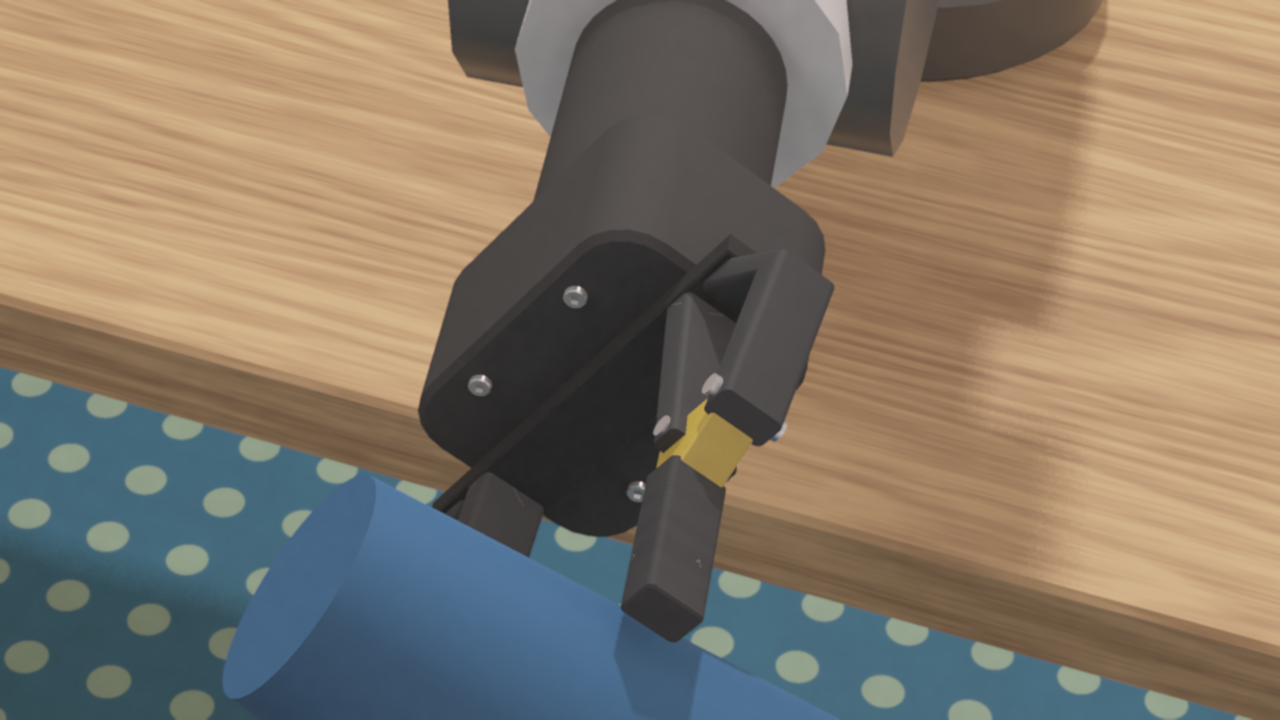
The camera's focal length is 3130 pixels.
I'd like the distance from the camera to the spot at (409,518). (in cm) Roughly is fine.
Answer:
57
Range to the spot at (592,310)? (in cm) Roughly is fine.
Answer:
65
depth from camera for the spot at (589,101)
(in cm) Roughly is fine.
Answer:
71
